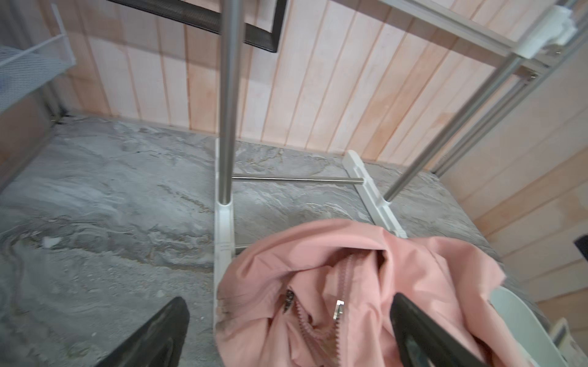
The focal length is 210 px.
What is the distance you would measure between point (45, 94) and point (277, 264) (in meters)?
0.589

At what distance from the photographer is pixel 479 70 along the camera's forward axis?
22.49 inches

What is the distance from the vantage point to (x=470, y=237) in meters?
0.588

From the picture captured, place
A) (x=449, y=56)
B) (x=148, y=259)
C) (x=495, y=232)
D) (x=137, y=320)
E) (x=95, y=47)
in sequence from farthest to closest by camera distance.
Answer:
(x=495, y=232), (x=449, y=56), (x=95, y=47), (x=148, y=259), (x=137, y=320)

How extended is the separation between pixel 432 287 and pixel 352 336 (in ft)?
0.321

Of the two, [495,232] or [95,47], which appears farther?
[495,232]

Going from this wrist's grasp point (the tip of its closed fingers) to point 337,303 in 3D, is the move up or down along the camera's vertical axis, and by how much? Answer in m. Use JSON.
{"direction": "down", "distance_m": 0.052}

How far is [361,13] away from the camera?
0.449 meters

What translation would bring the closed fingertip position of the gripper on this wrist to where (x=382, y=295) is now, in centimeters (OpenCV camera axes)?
(9.0, 4.6, 10.1)

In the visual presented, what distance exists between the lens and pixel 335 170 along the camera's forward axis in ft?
1.959

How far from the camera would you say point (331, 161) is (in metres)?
0.618

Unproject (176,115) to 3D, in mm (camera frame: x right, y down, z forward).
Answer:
(-280, -169, 512)

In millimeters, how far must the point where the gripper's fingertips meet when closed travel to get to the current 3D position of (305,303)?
138

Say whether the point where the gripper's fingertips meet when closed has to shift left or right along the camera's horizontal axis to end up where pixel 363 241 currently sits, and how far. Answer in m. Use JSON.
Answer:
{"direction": "right", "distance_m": 0.075}

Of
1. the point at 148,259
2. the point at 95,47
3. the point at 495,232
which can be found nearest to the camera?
the point at 148,259

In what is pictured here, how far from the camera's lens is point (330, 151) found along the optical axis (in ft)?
2.224

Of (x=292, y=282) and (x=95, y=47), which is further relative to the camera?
(x=95, y=47)

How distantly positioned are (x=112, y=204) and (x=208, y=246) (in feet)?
0.592

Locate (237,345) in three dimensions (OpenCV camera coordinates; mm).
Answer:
(-51, 147, 205)

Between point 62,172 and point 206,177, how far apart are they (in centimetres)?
24.2

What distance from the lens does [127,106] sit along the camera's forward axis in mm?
479

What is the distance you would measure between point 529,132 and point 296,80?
2.236 ft

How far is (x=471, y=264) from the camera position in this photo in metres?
0.214

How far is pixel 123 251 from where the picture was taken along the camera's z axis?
317 mm

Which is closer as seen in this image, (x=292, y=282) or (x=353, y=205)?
(x=292, y=282)

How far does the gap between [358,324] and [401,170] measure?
638 mm

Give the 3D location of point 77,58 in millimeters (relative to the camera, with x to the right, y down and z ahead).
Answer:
(-414, -238, 403)
